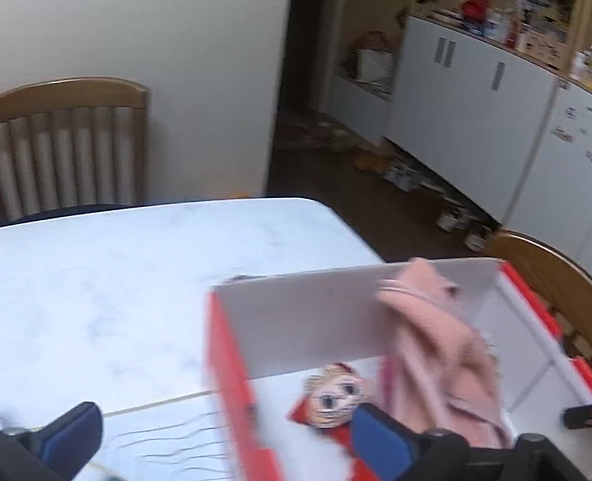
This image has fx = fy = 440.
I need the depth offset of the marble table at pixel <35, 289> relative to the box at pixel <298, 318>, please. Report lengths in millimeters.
The depth of the marble table at pixel <35, 289> exceeds that of the box at pixel <298, 318> by 61 millimeters.

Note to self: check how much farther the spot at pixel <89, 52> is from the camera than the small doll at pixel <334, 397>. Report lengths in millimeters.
Depth-wise, the spot at pixel <89, 52> exceeds the small doll at pixel <334, 397> by 638 millimeters.

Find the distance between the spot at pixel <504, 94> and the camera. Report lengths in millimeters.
Relative to the camera, the spot at pixel <504, 94> sits at a depth of 1803 millimeters.

